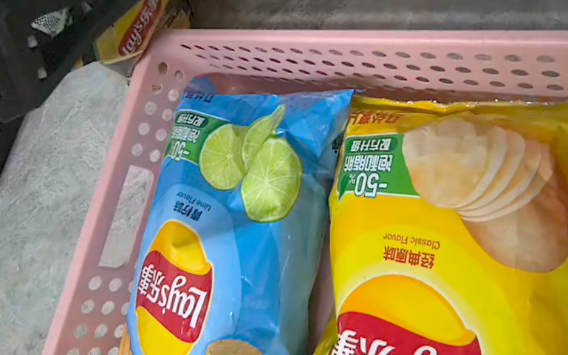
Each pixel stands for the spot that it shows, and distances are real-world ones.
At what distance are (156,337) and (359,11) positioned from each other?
0.800 ft

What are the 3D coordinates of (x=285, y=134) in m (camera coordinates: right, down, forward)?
(0.003, -0.024, 0.289)

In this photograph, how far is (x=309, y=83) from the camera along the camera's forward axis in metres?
0.35

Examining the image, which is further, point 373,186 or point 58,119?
point 58,119

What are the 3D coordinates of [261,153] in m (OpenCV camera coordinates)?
(-0.011, -0.014, 0.295)

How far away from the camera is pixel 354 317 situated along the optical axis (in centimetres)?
24.6

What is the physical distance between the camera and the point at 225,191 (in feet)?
1.01

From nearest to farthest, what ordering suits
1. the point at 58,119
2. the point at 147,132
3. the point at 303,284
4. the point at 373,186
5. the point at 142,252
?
the point at 373,186
the point at 303,284
the point at 142,252
the point at 147,132
the point at 58,119

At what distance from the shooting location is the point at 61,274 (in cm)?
50.2

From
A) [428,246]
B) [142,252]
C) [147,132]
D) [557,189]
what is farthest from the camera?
[147,132]

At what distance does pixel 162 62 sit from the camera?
383mm

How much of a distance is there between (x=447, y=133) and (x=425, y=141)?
12mm

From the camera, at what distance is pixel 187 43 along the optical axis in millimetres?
358

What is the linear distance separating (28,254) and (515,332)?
48.4 cm

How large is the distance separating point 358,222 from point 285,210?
4.4 centimetres

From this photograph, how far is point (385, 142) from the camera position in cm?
26.1

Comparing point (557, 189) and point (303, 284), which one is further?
point (303, 284)

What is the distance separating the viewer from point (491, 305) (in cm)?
21.1

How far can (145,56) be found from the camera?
1.238 feet

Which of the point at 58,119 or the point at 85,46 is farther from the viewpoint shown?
the point at 58,119

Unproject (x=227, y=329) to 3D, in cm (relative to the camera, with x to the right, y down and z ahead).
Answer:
(-2.9, 7.6, 28.5)

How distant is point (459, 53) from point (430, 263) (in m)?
0.10

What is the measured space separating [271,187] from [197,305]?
2.94 inches
